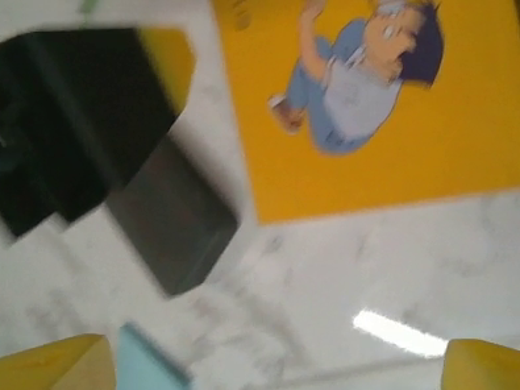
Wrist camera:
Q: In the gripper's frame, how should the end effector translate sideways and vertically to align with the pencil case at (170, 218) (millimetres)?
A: Move 65 mm left and 94 mm down.
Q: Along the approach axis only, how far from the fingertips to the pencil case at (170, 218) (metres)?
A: Around 0.191 m forward.
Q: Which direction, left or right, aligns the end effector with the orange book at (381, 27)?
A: Right, no doubt.
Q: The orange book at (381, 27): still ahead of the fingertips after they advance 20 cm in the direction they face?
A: nope
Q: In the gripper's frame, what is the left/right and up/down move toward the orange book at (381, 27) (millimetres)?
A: Move the gripper 42 mm right and 28 mm up.
